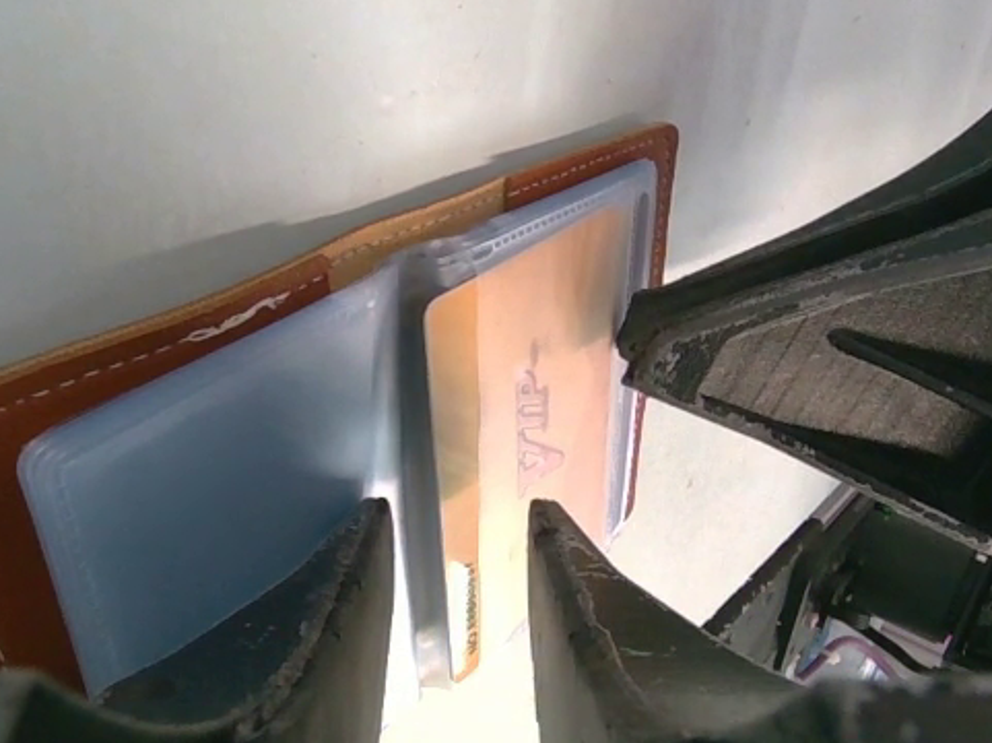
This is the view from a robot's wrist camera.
Can you confirm the jaws are lined up with the tan-orange card to within 0.7 cm? Yes or no?
Answer: No.
How much approach distance remains between the fingertips and the tan-orange card?
Answer: Approximately 3.2 cm.
